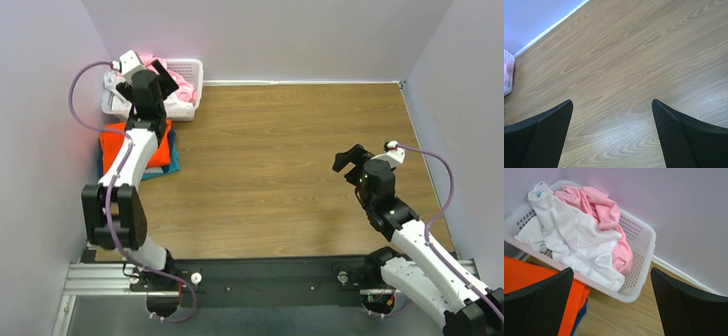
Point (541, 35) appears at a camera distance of 0.60 meters.
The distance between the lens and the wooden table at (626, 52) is 0.36 meters.
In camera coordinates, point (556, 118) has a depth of 0.11 meters.
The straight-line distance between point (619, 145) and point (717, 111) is 0.20 meters.
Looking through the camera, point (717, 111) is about 0.23 meters away.
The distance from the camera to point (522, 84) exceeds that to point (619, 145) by 0.26 meters.
